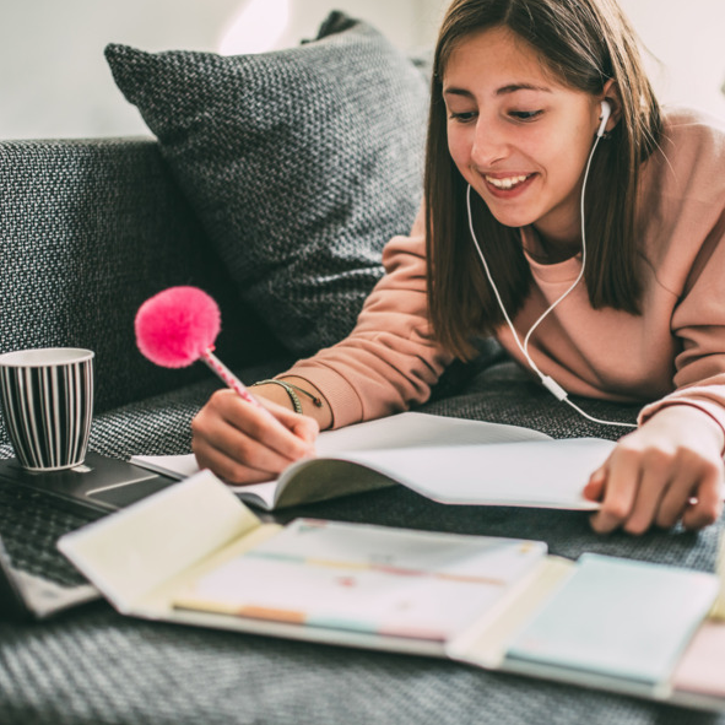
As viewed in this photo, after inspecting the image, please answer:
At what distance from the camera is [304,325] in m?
1.29

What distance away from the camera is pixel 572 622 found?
480 millimetres

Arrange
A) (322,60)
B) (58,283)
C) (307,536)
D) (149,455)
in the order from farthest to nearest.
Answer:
(322,60)
(58,283)
(149,455)
(307,536)

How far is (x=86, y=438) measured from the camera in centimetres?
84

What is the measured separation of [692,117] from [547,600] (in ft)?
2.41

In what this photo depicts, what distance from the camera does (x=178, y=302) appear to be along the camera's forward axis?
712 mm

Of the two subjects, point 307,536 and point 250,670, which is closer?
point 250,670

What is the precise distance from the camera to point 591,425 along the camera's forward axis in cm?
99

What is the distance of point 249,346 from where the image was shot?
1.39 m

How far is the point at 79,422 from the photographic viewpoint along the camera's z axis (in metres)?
0.82

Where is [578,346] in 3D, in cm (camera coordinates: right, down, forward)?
(25, -2, 111)

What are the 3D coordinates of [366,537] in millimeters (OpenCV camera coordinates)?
(2, 113, 609)

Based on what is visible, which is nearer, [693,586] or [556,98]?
[693,586]

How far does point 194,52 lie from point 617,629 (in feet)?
3.31

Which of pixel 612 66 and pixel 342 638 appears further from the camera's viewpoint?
pixel 612 66

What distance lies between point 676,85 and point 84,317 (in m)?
1.72

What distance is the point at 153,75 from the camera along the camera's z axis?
4.03ft

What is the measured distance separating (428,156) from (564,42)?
0.23 m

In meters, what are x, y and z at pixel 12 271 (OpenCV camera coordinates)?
(-0.38, -0.10, 1.05)

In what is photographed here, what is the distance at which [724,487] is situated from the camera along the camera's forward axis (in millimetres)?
735

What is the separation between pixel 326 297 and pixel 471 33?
0.42m

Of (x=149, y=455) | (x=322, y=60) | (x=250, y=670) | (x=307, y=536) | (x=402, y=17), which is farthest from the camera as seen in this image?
(x=402, y=17)

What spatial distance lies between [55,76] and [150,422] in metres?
0.65
